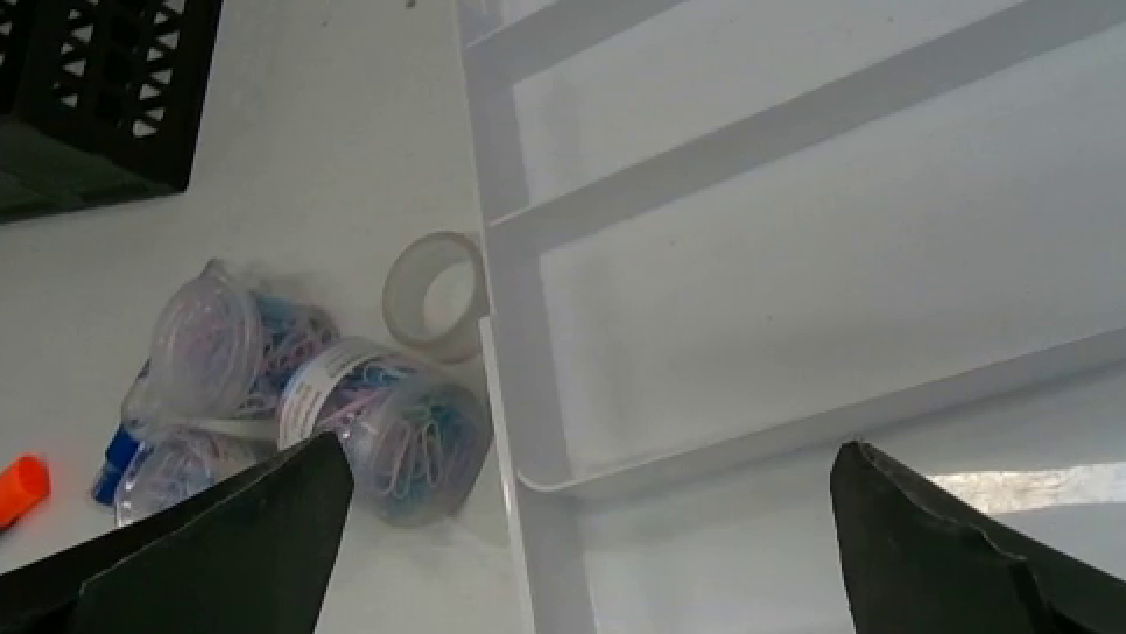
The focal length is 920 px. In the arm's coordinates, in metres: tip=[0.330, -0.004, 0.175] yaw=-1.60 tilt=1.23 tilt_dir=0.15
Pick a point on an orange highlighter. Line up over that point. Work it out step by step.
Orange highlighter: at (24, 483)
Going straight down, the gripper lands at: (838, 545)
Offset right in the image ≈ -0.419 m
Offset up in the image ≈ 0.046 m
Image right, in the arm's axes = (cos(yaw), sin(yaw)) = (cos(-1.60), sin(-1.60)) = (-0.029, -1.000)
Image up, in the arm's axes = (-sin(yaw), cos(yaw)) = (1.000, -0.029)
Move = offset right × image right + offset up × image up = -0.419 × (-0.029, -1.000) + 0.046 × (1.000, -0.029) = (0.058, 0.418) m
New position = tip + move = (0.330, -0.004) + (0.058, 0.418) = (0.388, 0.414) m
Distance to move = √(0.058² + 0.418²) = 0.422 m
Lined up before the move (within 0.02 m)? 0.422 ≥ 0.02, so no
